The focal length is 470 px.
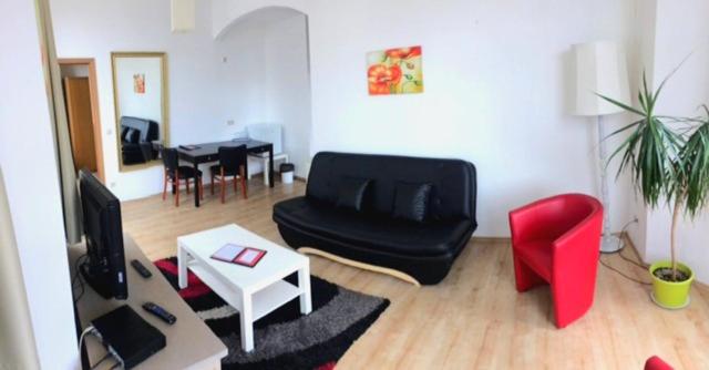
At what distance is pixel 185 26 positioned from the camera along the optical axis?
122 inches

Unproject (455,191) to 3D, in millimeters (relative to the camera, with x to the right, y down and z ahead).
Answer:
(885, 53, 4070)

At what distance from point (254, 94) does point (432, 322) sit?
18.4 ft

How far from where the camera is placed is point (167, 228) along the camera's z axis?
5.27 metres

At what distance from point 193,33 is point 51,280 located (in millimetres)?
5997

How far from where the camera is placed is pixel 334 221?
407cm

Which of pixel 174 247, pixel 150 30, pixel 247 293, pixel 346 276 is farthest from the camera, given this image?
pixel 150 30

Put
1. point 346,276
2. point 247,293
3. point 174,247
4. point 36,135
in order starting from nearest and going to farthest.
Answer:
1. point 36,135
2. point 247,293
3. point 346,276
4. point 174,247

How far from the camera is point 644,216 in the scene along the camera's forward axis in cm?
372

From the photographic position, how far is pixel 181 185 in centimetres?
700

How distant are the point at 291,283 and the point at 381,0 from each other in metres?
2.85

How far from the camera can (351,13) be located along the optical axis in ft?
15.8

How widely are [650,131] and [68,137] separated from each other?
328 centimetres

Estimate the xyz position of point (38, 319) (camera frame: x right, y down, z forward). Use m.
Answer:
(-1.01, 0.43, 1.49)

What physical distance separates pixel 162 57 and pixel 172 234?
2804mm

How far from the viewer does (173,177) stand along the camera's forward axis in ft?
20.8

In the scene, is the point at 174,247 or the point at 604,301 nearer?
the point at 604,301

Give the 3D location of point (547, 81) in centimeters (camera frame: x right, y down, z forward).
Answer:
(169, -91, 408)

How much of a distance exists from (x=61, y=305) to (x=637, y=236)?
4.16 m

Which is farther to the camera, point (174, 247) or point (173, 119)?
point (173, 119)

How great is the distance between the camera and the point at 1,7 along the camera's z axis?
4.24ft

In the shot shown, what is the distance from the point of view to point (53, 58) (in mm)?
2199

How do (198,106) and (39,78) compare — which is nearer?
(39,78)
